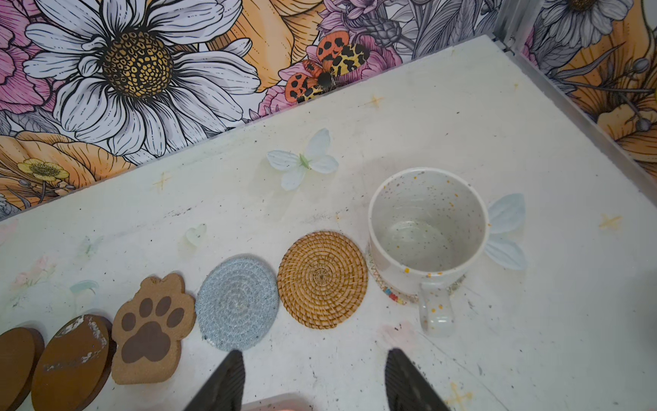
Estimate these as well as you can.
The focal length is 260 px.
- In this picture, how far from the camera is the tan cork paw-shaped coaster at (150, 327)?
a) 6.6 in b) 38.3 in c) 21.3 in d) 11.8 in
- d
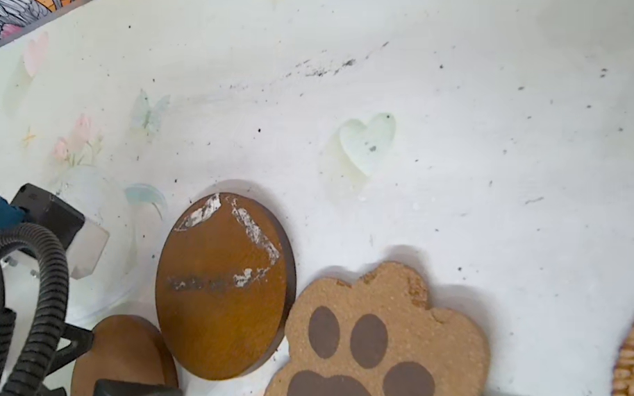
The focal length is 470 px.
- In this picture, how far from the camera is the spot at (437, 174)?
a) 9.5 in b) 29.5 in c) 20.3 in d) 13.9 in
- a
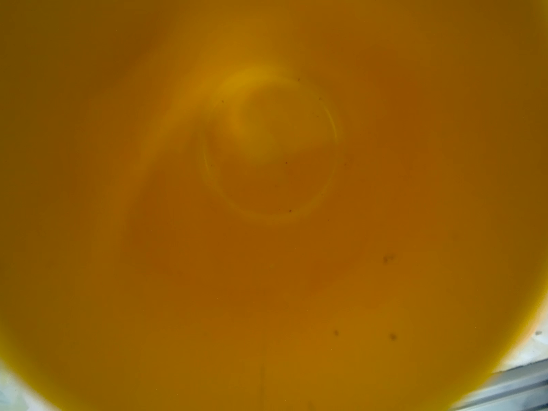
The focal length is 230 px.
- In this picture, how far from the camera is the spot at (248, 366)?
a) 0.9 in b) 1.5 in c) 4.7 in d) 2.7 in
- d
